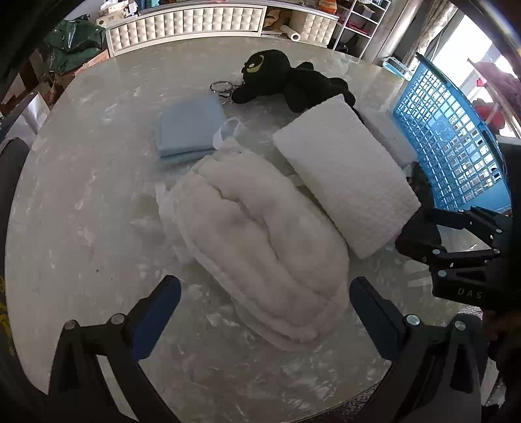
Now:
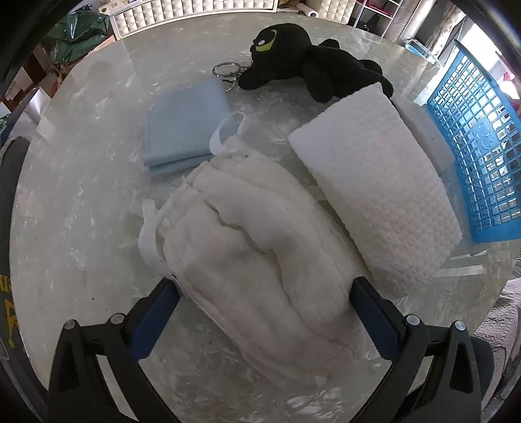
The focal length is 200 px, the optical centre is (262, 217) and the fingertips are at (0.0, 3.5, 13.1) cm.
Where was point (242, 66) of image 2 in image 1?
[234, 85]
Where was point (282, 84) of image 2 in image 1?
[267, 99]
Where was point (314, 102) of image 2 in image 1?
[292, 112]
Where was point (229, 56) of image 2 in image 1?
[223, 76]
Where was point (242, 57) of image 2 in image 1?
[234, 77]
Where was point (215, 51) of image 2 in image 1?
[210, 72]
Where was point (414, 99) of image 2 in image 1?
[381, 109]
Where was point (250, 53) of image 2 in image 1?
[241, 74]
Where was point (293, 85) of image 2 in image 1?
[276, 100]
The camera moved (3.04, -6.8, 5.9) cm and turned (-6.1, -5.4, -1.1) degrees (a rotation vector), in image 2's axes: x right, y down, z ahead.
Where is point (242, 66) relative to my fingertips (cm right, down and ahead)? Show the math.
In image 1: (234, 85)
Lens distortion: too large to triangulate
Estimated depth ~ 13.8 cm
Right of the camera ~ -1.8 cm
Down from the camera ~ -13.3 cm
Offset = (right, down, depth) - fingertips = (-1.8, -13.3, 13.8) - (0.0, 3.5, 13.1) = (-1.8, -16.8, 0.7) cm
Would closing now pinch that exact spot? no
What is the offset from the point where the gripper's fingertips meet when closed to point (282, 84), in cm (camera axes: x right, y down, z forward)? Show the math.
In image 1: (267, 99)
Lens distortion: too large to triangulate
Estimated depth ~ 13.8 cm
Right of the camera ~ 1.6 cm
Down from the camera ~ -11.1 cm
Offset = (right, down, depth) - fingertips = (1.6, -11.1, 13.8) - (0.0, 3.5, 13.1) = (1.6, -14.6, 0.7) cm
Would closing now pinch that exact spot? no
